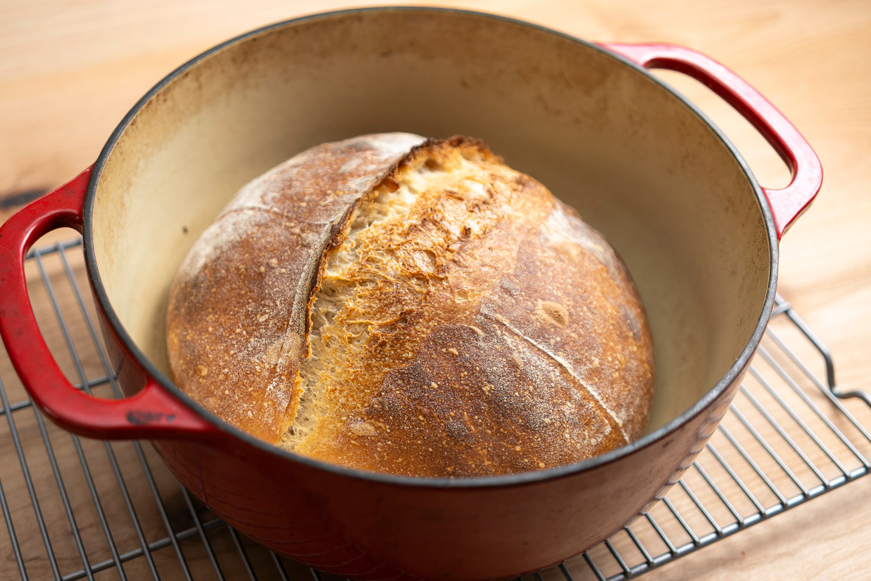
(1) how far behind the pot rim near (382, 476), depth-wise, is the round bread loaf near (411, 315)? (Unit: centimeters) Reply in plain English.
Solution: Just about 9.9 cm.
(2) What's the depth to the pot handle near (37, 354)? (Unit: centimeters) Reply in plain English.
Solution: Roughly 34.5 cm.
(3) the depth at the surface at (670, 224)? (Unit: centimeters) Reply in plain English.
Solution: About 51.5 cm.
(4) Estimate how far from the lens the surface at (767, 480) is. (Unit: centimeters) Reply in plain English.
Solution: It's roughly 47.5 cm from the lens.
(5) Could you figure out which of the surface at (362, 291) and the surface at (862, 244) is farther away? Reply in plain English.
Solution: the surface at (862, 244)
